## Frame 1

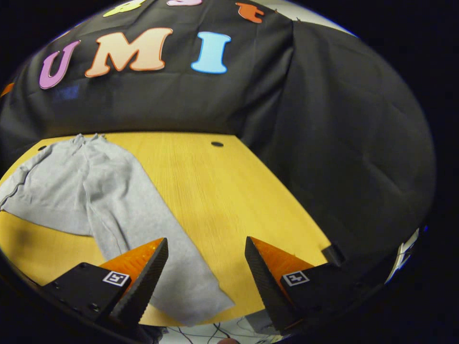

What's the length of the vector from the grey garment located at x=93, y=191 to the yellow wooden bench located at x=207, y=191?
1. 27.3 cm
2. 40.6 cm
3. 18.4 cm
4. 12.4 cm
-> 1
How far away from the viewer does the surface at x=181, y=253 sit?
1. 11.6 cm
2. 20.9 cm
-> 2
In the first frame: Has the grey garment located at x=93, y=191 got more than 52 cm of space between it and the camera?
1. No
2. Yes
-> 1
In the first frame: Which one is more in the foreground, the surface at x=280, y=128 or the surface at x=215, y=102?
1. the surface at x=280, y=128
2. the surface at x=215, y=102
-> 2
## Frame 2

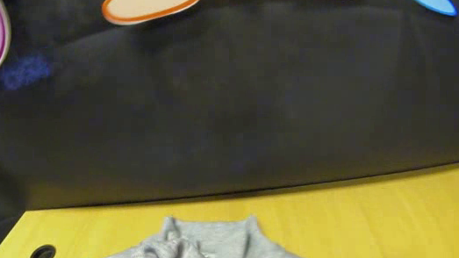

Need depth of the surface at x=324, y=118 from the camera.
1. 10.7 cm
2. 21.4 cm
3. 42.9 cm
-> 3
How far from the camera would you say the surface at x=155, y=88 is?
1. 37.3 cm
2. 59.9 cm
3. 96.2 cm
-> 1
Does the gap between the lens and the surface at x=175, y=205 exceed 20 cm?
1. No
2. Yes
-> 2
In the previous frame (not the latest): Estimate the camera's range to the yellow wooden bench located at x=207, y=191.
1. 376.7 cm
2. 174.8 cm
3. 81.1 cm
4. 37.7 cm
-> 4
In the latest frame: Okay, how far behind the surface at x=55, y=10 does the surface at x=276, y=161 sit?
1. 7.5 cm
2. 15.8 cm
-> 2
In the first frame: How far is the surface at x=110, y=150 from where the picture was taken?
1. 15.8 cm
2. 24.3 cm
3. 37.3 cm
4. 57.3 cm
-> 3
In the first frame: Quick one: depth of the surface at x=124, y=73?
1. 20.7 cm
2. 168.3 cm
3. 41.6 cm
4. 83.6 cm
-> 3
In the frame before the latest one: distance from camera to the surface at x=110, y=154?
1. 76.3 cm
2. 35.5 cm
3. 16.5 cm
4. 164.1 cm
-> 2
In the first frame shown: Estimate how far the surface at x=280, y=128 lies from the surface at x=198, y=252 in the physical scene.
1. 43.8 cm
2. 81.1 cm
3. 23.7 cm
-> 2
